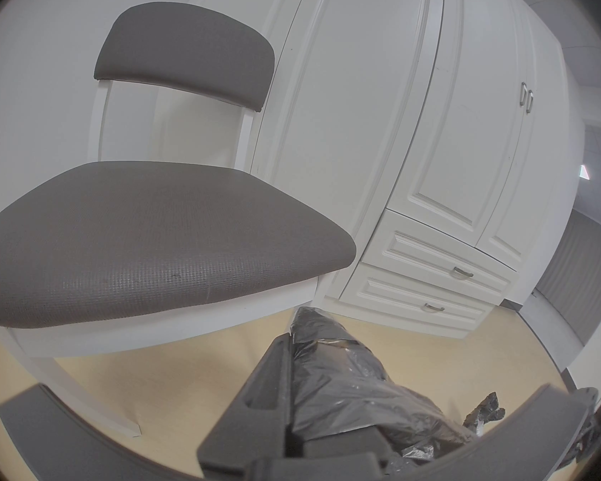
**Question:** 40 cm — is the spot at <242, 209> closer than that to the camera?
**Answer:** Yes.

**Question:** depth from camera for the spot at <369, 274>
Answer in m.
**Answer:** 0.600 m.

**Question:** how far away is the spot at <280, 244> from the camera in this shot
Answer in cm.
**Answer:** 13.9 cm.

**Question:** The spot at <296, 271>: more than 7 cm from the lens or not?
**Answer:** Yes.

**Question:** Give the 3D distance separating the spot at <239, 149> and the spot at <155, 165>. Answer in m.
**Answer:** 0.217 m.

